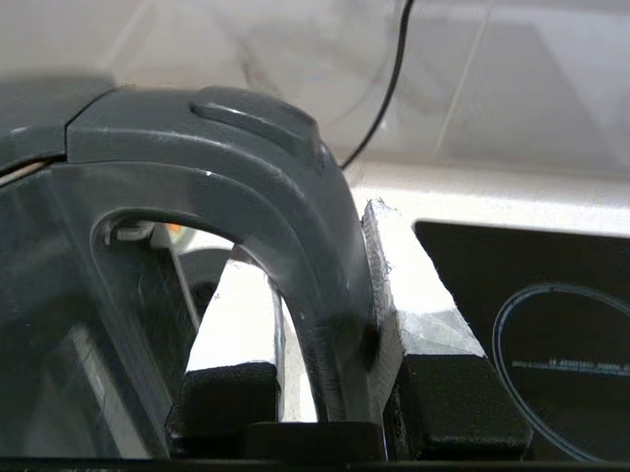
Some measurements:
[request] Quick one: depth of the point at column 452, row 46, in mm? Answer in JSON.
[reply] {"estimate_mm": 451}
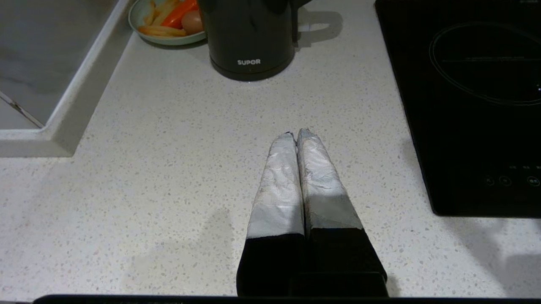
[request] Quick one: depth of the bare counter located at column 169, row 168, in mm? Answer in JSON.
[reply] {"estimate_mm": 362}
